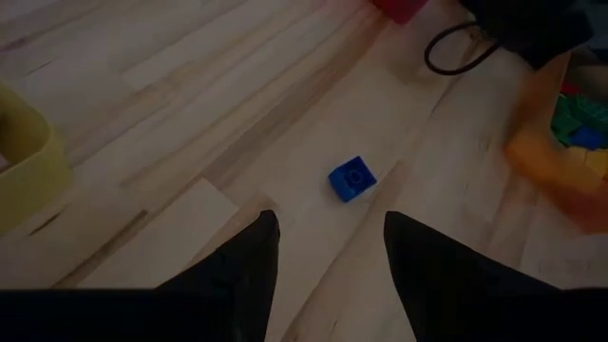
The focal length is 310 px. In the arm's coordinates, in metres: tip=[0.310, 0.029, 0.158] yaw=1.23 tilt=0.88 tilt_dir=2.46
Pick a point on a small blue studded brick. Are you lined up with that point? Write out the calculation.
Small blue studded brick: pixel (351, 177)
Where the gripper would land if it went straight down: (244, 282)
Offset right in the picture ≈ 0.090 m
Offset up in the picture ≈ 0.098 m
Picture right, in the arm's axes = (cos(yaw), sin(yaw)) = (cos(1.23), sin(1.23)) = (0.334, 0.942)
Picture up, in the arm's axes = (-sin(yaw), cos(yaw)) = (-0.942, 0.334)
Move = offset right * picture right + offset up * picture up = 0.090 * (0.334, 0.942) + 0.098 * (-0.942, 0.334) = (-0.062, 0.118) m
New position = tip + move = (0.310, 0.029) + (-0.062, 0.118) = (0.248, 0.147) m
Distance to move = sqrt((-0.062)^2 + 0.118^2) = 0.133 m
Lined up (within 0.02 m)? 0.133 >= 0.02, so no
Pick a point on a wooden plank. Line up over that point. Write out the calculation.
Wooden plank: pixel (41, 256)
Where the gripper would land if it went straight down: (244, 282)
Offset right in the picture ≈ -0.138 m
Offset up in the picture ≈ 0.010 m
Picture right, in the arm's axes = (cos(yaw), sin(yaw)) = (cos(1.23), sin(1.23)) = (0.334, 0.942)
Picture up, in the arm's axes = (-sin(yaw), cos(yaw)) = (-0.942, 0.334)
Move = offset right * picture right + offset up * picture up = -0.138 * (0.334, 0.942) + 0.010 * (-0.942, 0.334) = (-0.056, -0.127) m
New position = tip + move = (0.310, 0.029) + (-0.056, -0.127) = (0.254, -0.098) m
Distance to move = sqrt((-0.056)^2 + (-0.127)^2) = 0.139 m
Lined up before moving (within 0.02 m)? 0.139 >= 0.02, so no
